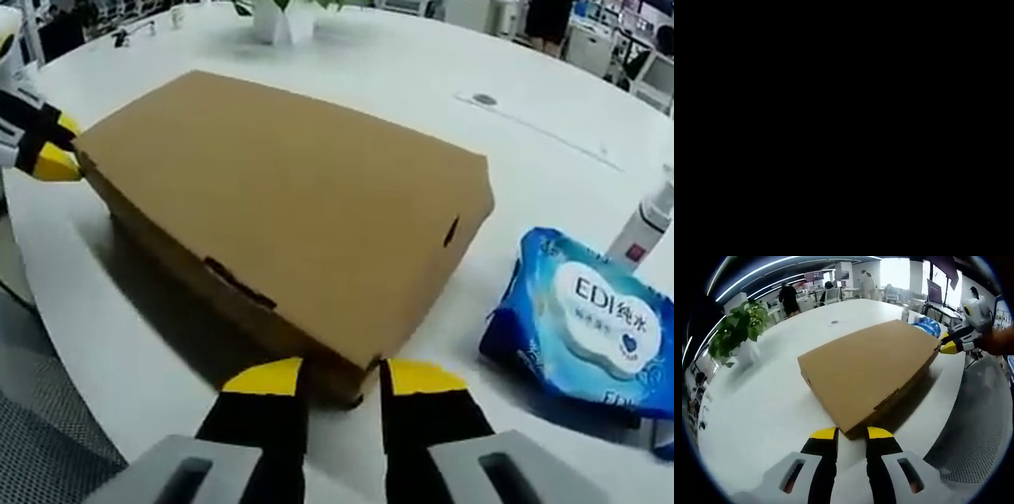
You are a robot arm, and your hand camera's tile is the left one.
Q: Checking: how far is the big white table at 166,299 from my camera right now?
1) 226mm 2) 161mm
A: 1) 226mm
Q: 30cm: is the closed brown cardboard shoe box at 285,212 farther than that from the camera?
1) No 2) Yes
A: 1) No
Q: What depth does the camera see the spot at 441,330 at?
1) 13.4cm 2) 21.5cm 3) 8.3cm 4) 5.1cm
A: 2) 21.5cm
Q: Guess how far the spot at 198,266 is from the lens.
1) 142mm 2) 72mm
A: 1) 142mm
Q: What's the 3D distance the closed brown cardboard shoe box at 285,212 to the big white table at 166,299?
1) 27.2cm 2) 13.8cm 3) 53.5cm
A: 2) 13.8cm
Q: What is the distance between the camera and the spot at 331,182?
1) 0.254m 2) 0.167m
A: 2) 0.167m
